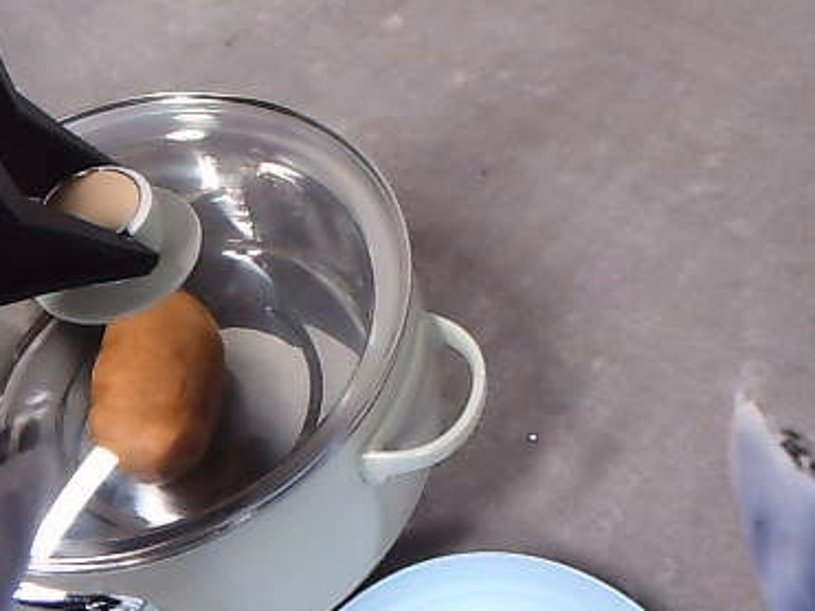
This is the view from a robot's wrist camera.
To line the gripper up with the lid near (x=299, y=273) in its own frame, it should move 5.0 centimeters to the left and 12.5 centimeters down.
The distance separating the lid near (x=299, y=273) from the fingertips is 39.0 centimeters.
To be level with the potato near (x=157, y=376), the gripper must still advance 26.9 centimeters.
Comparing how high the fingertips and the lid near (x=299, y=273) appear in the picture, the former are lower.
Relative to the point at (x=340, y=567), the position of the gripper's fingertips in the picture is higher.
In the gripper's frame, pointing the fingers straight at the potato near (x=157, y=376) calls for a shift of 10.4 centimeters to the left and 13.4 centimeters down.
